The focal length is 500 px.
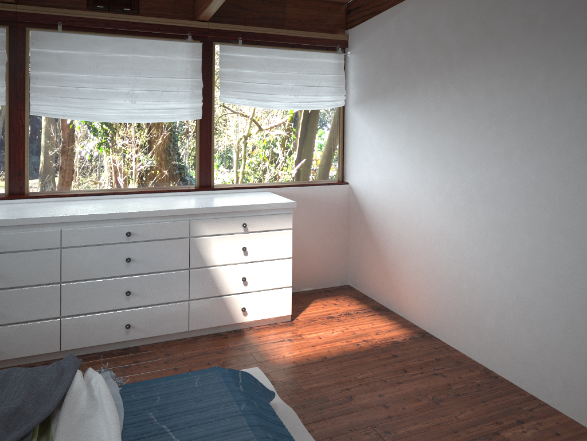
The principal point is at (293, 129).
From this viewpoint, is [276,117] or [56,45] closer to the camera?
[56,45]

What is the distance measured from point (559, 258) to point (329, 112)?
2381 mm

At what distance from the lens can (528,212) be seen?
2742 mm

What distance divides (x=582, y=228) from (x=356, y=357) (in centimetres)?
154

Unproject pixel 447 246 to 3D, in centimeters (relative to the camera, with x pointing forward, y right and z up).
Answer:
(333, 103, -78)

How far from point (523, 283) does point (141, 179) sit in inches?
108

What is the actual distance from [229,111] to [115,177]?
1.03m

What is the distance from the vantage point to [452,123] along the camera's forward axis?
3292mm

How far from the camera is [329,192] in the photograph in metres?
4.42

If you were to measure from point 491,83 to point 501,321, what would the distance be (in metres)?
1.39

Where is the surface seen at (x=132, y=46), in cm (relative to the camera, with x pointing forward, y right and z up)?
(378, -122, 63)

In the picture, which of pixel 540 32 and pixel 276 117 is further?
pixel 276 117

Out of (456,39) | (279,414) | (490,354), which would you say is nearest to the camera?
(279,414)

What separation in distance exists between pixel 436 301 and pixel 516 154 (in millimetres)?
1234

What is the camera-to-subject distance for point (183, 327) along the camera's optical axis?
3329mm

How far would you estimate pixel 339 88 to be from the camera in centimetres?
448

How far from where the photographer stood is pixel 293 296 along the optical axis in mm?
4195

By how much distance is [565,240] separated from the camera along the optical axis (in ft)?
8.31

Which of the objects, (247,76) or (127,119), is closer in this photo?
(127,119)

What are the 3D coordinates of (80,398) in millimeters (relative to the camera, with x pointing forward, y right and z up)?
(1932, -822, -1038)

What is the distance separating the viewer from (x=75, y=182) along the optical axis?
3.71 meters

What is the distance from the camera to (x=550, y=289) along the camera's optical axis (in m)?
2.61

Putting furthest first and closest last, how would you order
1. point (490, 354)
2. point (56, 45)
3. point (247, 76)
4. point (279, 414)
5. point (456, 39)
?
point (247, 76)
point (56, 45)
point (456, 39)
point (490, 354)
point (279, 414)
